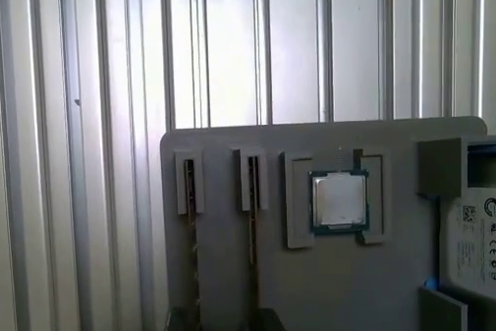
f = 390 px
The distance between the lens and the square silver processor chip at 338,193 is 0.23m.
The square silver processor chip at 338,193 is approximately 0.03m in width.
